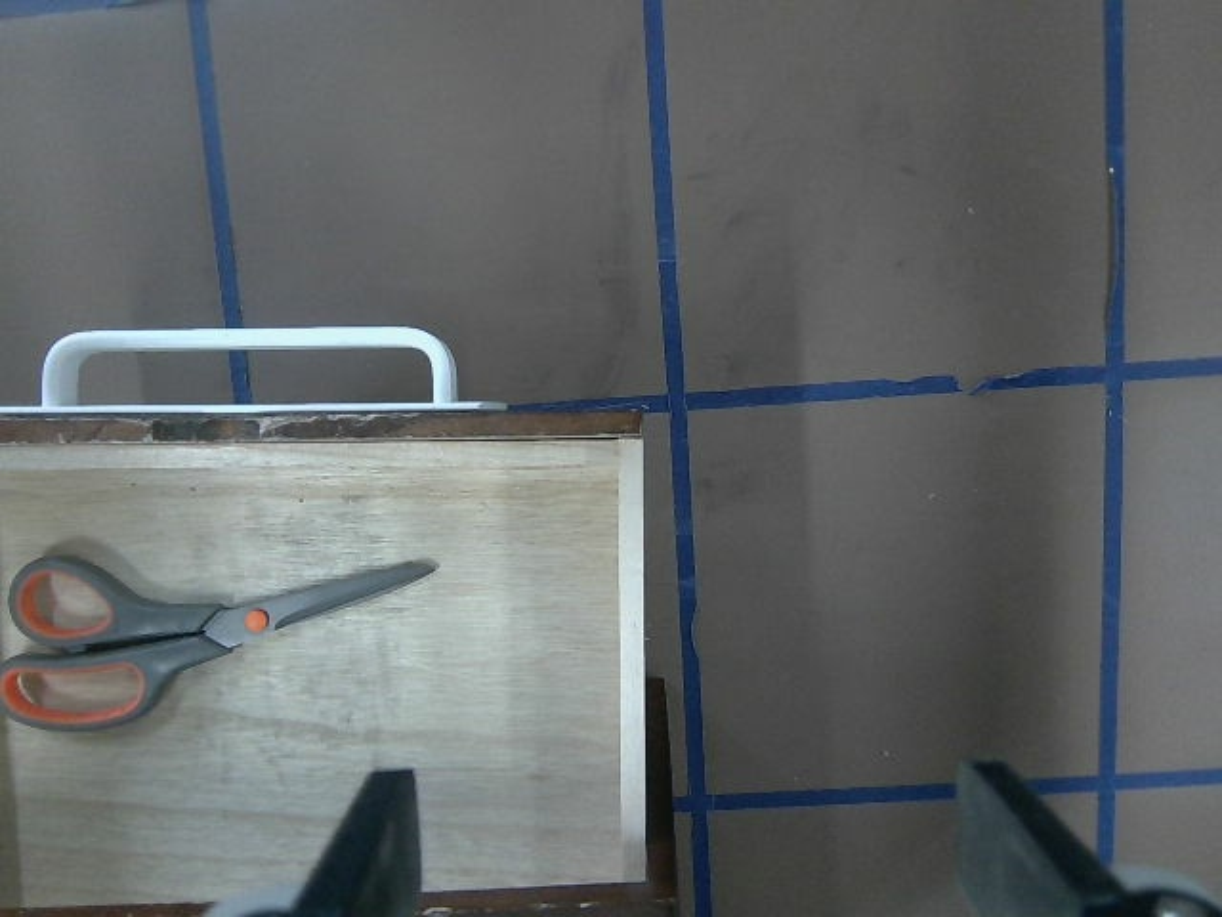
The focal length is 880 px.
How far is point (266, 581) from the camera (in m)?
0.390
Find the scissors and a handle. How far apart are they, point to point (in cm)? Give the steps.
Scissors: at (125, 644), depth ≈ 39.0 cm
Handle: at (83, 692), depth ≈ 39.6 cm
Difference in the image plane ≈ 3.2 cm
Depth difference = 39.6 - 39.0 = 0.6 cm
Distance = √(difference in the image plane² + depth difference²) = √(3.2² + 0.6²) = 3.3 cm
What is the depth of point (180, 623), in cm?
38.3
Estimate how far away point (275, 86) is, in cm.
47.6
